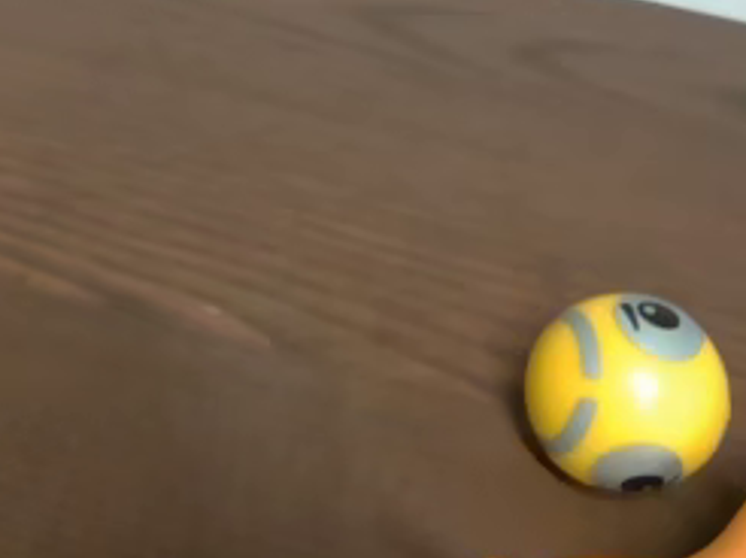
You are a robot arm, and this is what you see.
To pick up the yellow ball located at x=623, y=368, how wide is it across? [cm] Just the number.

5.6

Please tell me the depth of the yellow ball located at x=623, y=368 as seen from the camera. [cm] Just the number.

27.3

